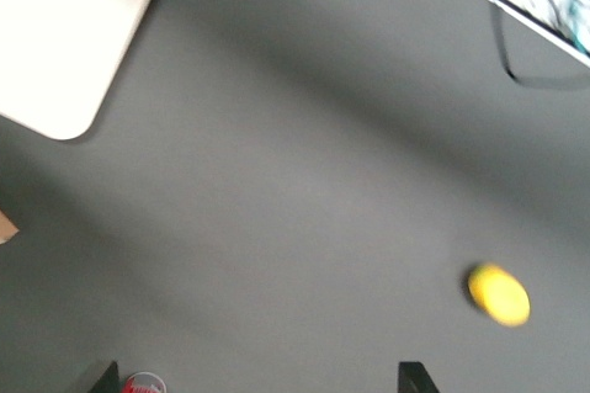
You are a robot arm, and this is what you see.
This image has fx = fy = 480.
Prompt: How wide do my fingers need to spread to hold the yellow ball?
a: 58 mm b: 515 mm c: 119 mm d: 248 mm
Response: a

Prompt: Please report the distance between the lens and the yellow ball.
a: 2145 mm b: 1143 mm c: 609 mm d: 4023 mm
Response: c

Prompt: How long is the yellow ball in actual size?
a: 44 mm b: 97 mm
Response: b

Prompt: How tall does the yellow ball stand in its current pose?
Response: 21 mm

